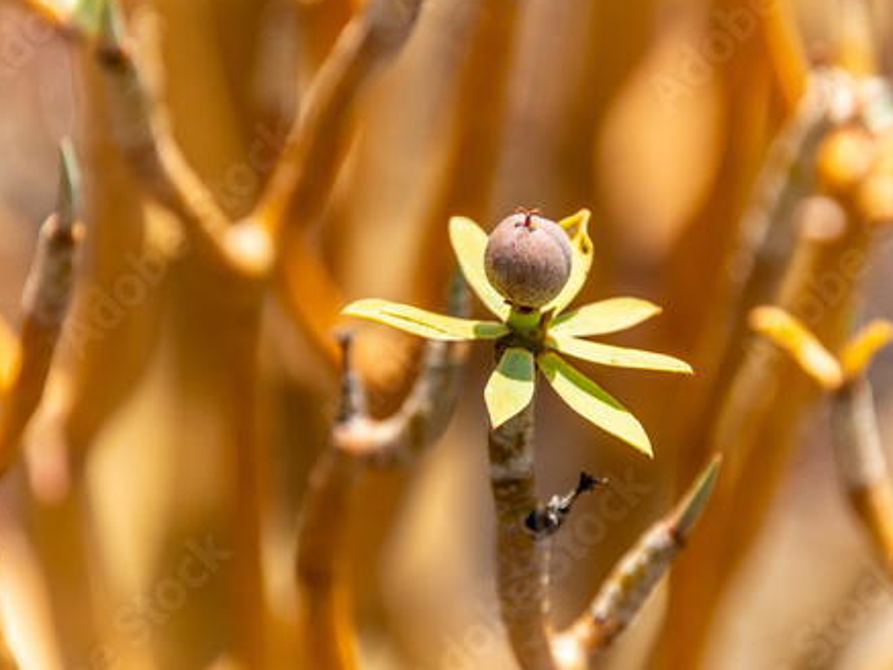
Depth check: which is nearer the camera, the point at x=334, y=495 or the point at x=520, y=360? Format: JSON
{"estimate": "point at x=520, y=360"}
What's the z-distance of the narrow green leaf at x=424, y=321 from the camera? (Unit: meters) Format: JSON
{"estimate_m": 0.206}
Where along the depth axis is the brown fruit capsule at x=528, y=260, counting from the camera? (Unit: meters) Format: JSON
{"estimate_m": 0.199}
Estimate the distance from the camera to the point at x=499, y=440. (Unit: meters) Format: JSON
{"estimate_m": 0.217}
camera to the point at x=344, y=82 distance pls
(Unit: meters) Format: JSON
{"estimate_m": 0.298}
